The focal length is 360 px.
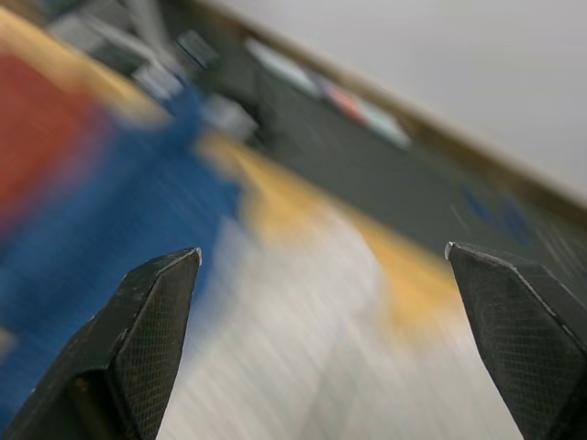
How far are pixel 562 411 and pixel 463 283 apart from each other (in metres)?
0.04

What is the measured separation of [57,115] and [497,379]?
0.27 metres

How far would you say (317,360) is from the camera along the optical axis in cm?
16.8

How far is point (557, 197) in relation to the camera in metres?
0.87

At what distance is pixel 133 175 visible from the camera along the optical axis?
0.21 meters

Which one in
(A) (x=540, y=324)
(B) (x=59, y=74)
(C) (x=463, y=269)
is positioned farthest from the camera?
(B) (x=59, y=74)

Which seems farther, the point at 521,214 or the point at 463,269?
the point at 521,214

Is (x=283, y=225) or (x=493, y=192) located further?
(x=493, y=192)

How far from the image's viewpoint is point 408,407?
159 mm

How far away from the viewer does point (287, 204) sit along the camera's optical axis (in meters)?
0.21

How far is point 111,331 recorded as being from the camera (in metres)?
0.06

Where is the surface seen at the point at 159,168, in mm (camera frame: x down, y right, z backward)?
(-30, -80, -215)

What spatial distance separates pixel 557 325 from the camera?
6.1 centimetres

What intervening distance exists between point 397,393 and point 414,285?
0.06m

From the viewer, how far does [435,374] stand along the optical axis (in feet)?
0.54

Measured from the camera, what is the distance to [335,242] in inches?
7.93

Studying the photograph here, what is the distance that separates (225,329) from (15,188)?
0.15 meters

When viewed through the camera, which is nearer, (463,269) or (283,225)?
(463,269)

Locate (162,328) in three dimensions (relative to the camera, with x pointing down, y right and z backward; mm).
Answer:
(23, -28, -75)

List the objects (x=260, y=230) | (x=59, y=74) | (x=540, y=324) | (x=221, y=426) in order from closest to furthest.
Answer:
(x=540, y=324), (x=221, y=426), (x=260, y=230), (x=59, y=74)

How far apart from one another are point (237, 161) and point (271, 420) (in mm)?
144

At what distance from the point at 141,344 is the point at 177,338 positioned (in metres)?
0.02

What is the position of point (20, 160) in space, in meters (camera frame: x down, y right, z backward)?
(-0.035, -0.165, -0.215)
